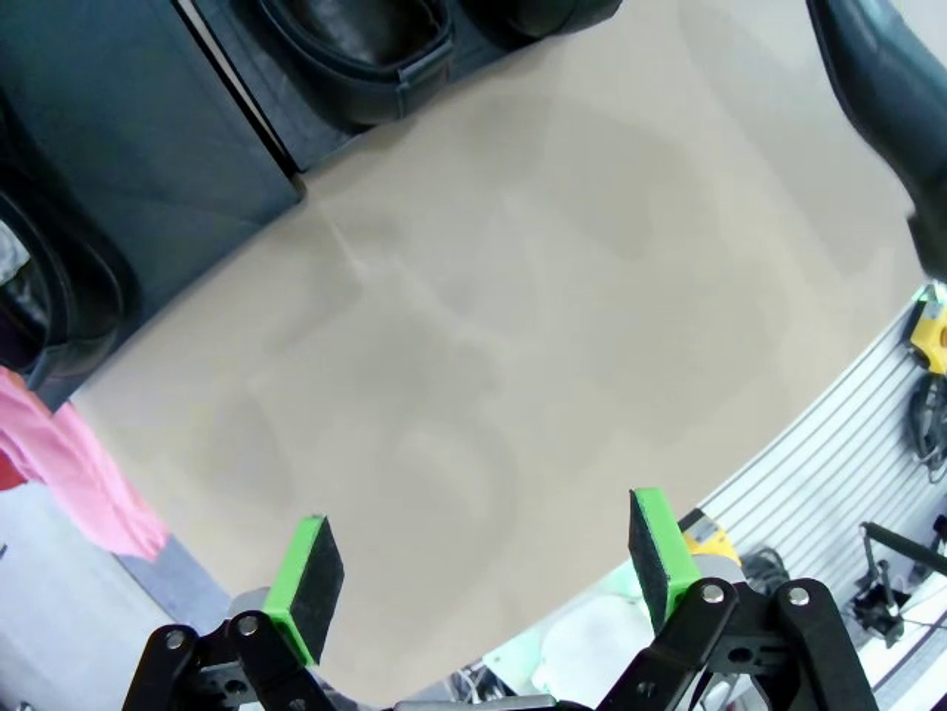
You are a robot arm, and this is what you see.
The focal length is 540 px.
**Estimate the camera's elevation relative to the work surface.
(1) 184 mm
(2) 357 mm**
2

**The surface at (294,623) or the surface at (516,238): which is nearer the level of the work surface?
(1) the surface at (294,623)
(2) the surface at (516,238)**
2

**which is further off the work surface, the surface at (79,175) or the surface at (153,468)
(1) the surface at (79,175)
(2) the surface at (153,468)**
1

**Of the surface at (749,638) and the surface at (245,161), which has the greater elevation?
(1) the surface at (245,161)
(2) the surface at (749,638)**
2

